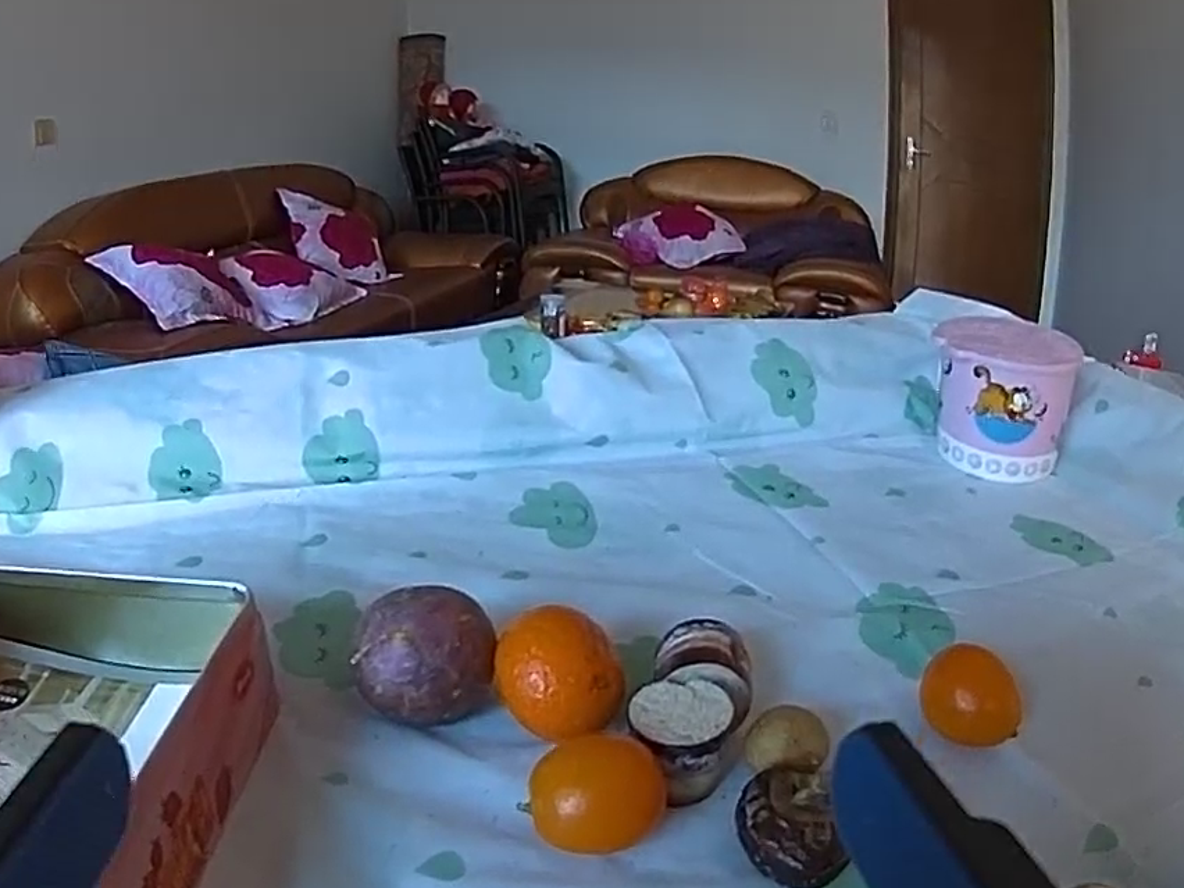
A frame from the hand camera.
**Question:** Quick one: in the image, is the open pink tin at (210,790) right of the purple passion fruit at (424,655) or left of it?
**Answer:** left

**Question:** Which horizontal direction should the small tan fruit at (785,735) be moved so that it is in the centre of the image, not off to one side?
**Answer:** left

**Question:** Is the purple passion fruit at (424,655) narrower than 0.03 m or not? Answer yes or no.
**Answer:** no

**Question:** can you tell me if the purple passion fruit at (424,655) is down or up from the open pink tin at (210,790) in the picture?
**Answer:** up

